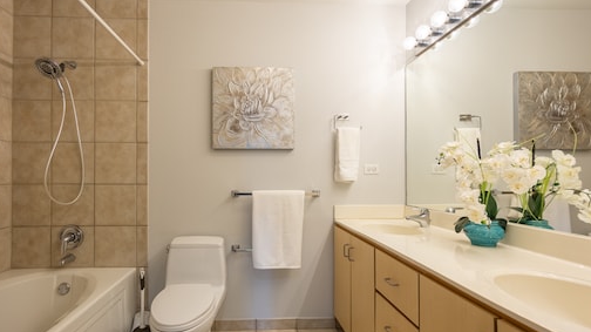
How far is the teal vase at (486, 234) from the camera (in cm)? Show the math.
Endpoints: (462, 231), (504, 230)
Real size ≈ 18.1 cm
Size in the image = √((504 - 462)² + (231 - 230)²) = 42 px
Focal length ≈ 270 px
Distance from the camera = focal length · real size / size in the image = 270 · 18.1 / 42 = 116.4 cm
